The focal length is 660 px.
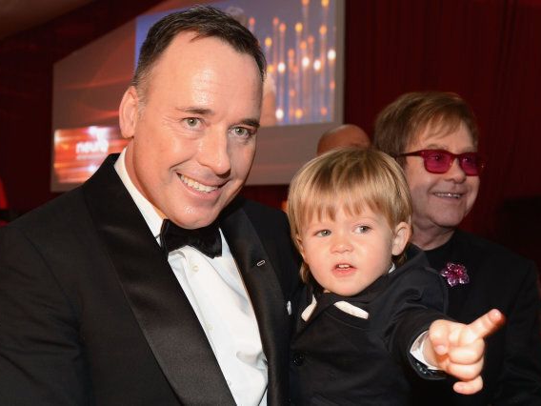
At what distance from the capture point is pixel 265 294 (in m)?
2.02

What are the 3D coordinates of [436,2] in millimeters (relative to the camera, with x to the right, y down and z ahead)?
(1766, -2131, 7021)

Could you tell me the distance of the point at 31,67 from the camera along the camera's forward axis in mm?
12173

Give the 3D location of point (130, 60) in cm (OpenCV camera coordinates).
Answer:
(-216, -221, 1016)

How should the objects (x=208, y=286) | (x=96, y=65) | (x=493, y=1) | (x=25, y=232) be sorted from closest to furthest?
1. (x=25, y=232)
2. (x=208, y=286)
3. (x=493, y=1)
4. (x=96, y=65)

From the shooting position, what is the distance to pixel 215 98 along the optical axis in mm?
1784

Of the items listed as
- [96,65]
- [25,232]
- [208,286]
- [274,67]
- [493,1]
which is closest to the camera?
[25,232]

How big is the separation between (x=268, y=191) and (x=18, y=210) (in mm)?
5755

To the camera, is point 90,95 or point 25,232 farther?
point 90,95

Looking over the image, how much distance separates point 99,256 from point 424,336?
0.86m

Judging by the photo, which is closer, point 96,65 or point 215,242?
point 215,242

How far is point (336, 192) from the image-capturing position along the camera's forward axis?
6.67ft

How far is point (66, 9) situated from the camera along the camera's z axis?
11203mm

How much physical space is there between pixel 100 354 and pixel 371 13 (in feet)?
21.6

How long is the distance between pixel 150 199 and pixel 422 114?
1.27 m

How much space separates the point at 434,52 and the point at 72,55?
21.8 ft

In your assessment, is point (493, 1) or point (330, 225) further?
point (493, 1)

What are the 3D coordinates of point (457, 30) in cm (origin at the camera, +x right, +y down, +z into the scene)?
(195, -179, 688)

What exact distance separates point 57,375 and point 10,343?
14cm

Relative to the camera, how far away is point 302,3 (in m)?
7.96

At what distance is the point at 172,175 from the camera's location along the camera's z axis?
1.85 meters

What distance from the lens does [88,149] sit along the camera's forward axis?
10.8 m

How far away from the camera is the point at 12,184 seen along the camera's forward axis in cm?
1247
